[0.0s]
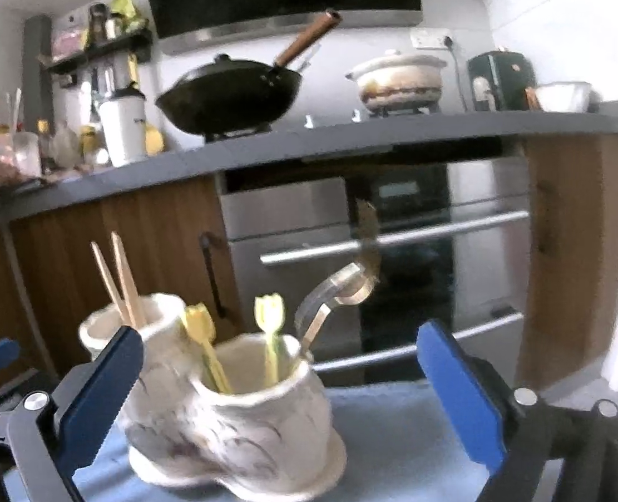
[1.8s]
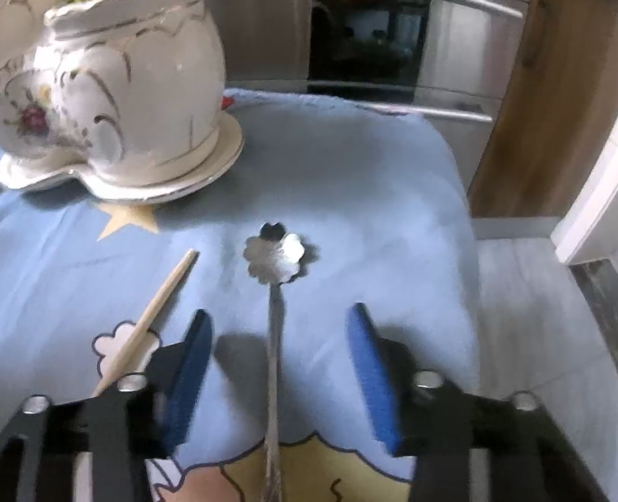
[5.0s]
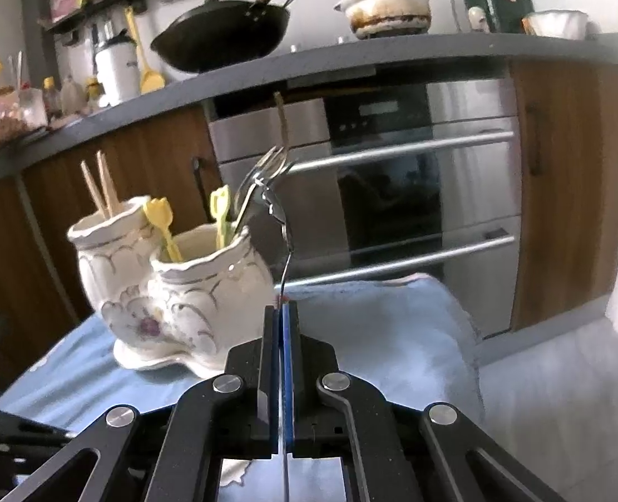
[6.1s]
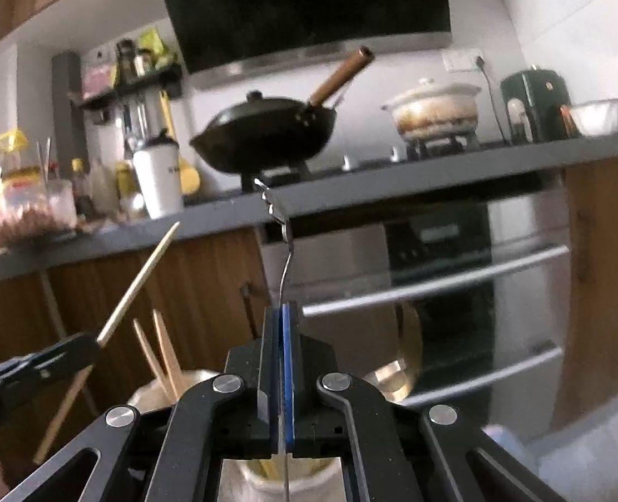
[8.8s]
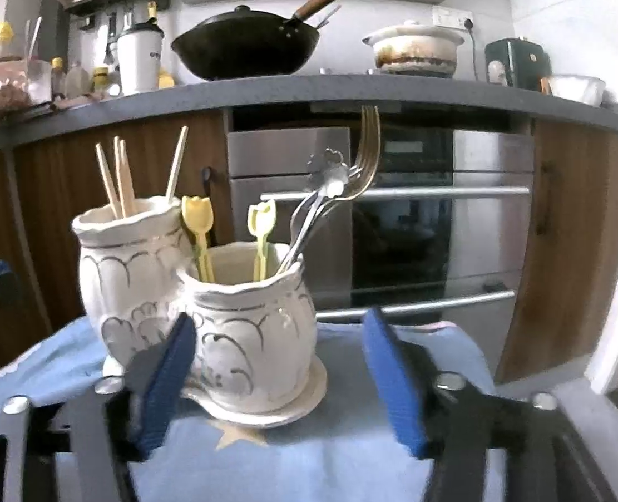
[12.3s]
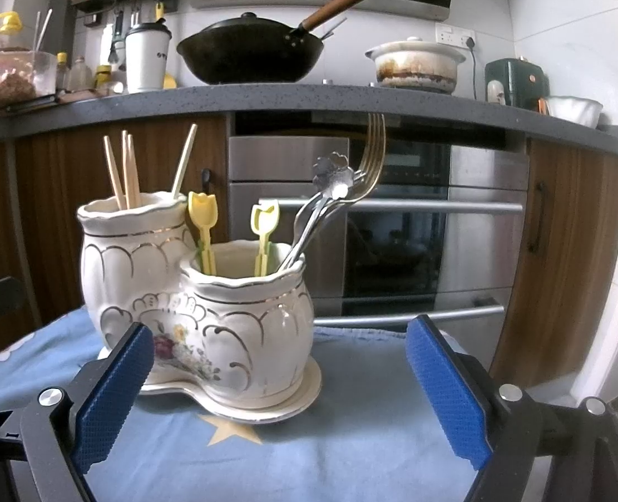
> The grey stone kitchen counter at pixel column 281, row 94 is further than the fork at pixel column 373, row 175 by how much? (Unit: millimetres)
292
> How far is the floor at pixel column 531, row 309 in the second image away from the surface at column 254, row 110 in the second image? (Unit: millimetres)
867
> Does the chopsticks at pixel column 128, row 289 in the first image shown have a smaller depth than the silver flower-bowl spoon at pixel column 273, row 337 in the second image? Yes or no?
no
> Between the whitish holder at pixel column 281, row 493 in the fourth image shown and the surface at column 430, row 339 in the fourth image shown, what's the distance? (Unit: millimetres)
466
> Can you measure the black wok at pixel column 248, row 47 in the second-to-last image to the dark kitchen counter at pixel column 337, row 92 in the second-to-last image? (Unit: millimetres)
290
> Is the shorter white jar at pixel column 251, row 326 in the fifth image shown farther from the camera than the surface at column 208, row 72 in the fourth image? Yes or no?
no
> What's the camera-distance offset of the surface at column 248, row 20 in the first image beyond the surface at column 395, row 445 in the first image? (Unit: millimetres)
646
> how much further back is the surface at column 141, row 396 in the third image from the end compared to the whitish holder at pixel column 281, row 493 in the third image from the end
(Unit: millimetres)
65
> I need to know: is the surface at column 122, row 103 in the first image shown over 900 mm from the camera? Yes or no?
no
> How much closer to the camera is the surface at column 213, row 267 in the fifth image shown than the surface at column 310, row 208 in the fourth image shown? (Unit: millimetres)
276
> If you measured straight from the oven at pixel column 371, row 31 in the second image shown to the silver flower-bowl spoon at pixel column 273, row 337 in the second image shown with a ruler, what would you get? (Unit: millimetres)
501
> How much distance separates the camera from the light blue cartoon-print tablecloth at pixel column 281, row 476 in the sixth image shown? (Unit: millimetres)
181
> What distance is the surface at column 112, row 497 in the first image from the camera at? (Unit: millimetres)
202
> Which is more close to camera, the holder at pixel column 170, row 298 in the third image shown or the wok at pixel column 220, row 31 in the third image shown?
holder
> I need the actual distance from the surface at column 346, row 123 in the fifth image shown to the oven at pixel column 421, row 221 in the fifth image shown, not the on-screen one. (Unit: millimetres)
218
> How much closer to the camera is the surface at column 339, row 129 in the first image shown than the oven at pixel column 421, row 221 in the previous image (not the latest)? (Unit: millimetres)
92
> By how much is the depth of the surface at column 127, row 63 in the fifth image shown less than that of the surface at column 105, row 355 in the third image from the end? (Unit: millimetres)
136
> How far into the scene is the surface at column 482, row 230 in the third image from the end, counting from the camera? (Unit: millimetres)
540
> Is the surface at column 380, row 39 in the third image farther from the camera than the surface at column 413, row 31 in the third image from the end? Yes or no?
no
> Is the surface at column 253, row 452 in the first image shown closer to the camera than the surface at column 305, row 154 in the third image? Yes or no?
yes
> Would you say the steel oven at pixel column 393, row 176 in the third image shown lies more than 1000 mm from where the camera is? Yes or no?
no
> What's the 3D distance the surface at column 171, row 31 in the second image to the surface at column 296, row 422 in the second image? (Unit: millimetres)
161
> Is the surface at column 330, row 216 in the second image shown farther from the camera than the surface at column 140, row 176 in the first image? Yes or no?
no
